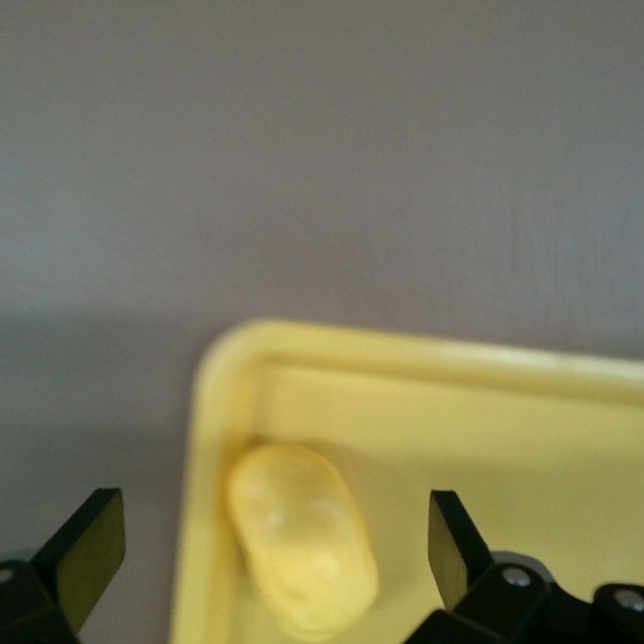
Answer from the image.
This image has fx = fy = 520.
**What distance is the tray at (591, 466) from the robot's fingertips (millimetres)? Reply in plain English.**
The separation between the fingertips and the tray measures 196 millimetres.

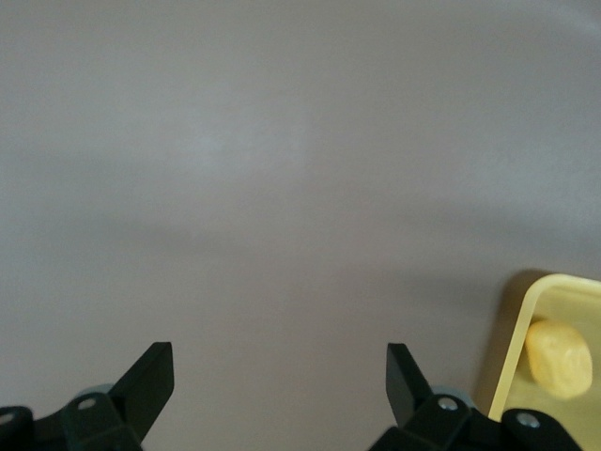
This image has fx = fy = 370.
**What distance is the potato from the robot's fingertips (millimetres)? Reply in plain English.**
The separation between the fingertips and the potato measures 410 millimetres.

